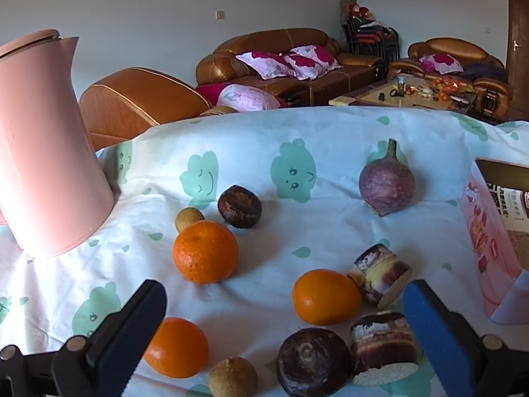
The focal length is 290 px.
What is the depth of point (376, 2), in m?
3.427
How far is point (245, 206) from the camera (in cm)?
23.5
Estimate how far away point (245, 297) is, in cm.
18.4
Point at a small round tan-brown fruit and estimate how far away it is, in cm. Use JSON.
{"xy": [233, 378], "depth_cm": 11.8}
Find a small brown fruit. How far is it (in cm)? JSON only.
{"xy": [238, 205], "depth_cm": 23.3}
